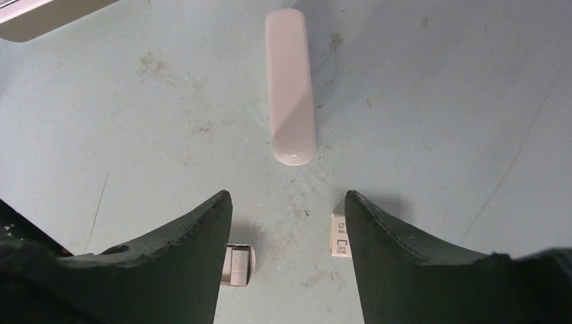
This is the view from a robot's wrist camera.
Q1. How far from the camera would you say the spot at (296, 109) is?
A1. Approximately 18.8 cm.

